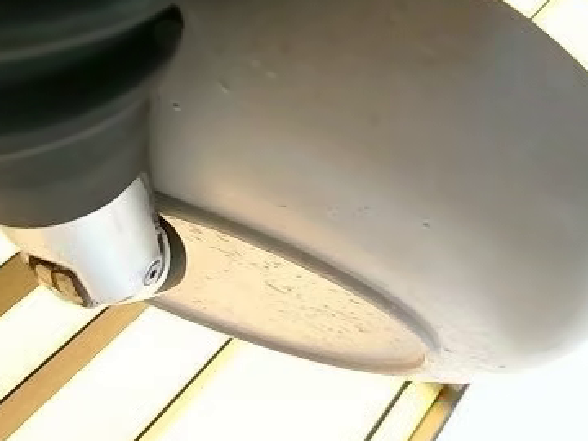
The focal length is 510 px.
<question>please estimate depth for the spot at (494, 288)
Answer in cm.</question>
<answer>9.8cm</answer>
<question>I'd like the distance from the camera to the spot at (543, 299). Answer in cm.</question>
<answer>10.0cm</answer>
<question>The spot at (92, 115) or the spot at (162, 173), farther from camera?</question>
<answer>The spot at (162, 173)</answer>
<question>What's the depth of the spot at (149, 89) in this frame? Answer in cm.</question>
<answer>6.5cm</answer>
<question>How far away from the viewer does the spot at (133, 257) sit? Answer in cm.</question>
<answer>9.1cm</answer>
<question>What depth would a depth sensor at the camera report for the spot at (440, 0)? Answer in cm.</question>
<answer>7.4cm</answer>
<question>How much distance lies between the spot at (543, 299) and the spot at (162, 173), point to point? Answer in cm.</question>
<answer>7.3cm</answer>
